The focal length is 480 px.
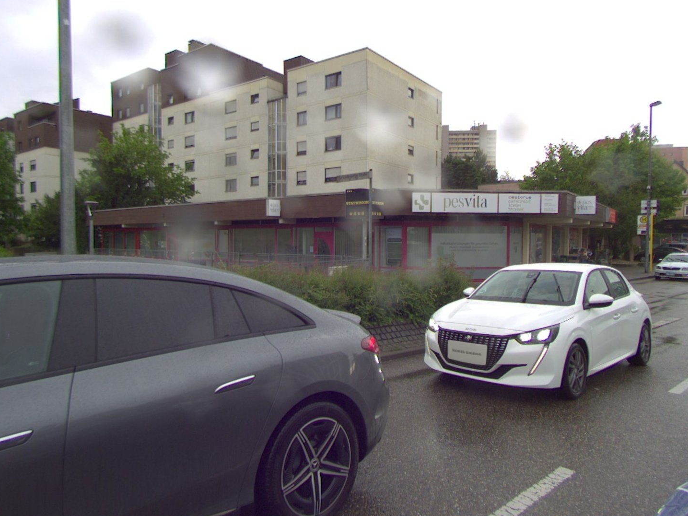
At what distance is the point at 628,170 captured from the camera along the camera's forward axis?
38.7 metres

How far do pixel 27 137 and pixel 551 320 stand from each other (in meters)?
70.7

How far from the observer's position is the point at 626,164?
1628 inches

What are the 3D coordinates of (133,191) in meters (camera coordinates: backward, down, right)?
(-38.63, -5.33, -17.67)

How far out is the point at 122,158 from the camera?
129 feet

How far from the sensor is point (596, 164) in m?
43.9

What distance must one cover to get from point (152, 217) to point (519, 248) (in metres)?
22.6

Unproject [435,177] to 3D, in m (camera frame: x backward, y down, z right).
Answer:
(-51.73, -8.33, 9.67)

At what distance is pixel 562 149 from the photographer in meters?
46.1

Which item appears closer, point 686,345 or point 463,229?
point 686,345

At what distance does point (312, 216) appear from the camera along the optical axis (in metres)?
24.7

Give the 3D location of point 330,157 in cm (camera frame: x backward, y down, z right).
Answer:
(-4275, -875, -131)

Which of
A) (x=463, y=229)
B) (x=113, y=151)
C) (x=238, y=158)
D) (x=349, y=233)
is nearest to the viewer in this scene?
(x=463, y=229)

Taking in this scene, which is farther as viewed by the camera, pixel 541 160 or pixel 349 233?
pixel 541 160

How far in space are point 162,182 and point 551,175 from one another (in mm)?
34700

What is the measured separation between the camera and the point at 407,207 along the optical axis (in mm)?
20525

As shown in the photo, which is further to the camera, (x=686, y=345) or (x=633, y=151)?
(x=633, y=151)

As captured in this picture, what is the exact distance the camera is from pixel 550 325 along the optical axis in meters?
5.33

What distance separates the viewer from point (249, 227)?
27377 millimetres

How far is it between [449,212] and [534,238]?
24.8 feet

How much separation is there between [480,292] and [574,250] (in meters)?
30.7

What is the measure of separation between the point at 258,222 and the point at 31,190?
160 ft

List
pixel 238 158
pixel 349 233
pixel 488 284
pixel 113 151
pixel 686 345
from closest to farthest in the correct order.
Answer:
pixel 488 284, pixel 686 345, pixel 349 233, pixel 113 151, pixel 238 158
